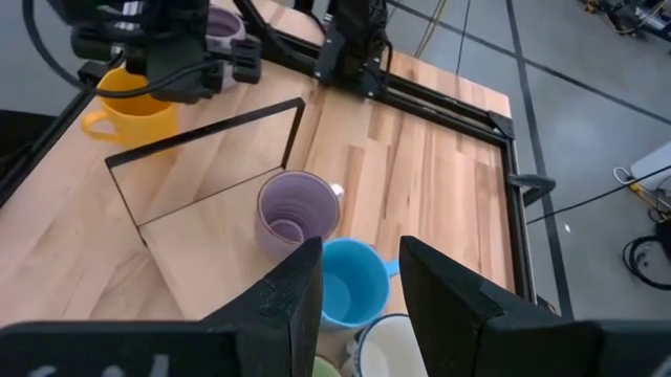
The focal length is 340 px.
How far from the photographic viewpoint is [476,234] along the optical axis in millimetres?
594

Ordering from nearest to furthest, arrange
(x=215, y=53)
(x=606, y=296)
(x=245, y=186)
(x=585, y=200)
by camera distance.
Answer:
(x=215, y=53)
(x=245, y=186)
(x=606, y=296)
(x=585, y=200)

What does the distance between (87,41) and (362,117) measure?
1.458 feet

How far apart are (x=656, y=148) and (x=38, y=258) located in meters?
3.751

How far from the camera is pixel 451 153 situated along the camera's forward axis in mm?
677

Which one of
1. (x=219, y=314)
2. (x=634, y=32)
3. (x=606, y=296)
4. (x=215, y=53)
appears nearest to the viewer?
(x=219, y=314)

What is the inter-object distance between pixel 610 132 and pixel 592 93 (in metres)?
0.434

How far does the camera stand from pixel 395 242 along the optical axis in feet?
1.763

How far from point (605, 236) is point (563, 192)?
0.334 meters

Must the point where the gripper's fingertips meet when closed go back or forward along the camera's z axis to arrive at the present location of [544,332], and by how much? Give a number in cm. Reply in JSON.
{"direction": "back", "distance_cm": 6.4}

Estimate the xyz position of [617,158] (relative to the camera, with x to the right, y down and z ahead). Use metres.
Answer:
(2.077, -0.238, 2.446)

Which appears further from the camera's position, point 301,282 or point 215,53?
point 215,53

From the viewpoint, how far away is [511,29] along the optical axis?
300.5cm

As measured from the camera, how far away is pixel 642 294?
1819 mm

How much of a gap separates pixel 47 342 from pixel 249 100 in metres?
0.599

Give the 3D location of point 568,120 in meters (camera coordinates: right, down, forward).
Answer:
(1.766, -0.527, 2.509)

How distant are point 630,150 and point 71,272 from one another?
3397 millimetres

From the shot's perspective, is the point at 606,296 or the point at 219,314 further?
the point at 606,296

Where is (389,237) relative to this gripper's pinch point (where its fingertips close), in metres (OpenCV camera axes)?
(0.079, 0.055, 0.429)

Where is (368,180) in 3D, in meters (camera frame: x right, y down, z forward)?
(0.061, -0.018, 0.582)

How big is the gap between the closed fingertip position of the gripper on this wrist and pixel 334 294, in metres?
0.317

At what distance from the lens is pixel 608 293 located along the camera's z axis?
1756mm

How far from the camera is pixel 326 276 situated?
40.3 cm

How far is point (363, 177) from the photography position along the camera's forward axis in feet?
1.911

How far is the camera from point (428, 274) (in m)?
0.082

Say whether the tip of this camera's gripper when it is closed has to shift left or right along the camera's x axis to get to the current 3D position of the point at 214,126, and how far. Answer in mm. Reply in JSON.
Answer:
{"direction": "left", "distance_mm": 126}

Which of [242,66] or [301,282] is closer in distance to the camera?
[301,282]
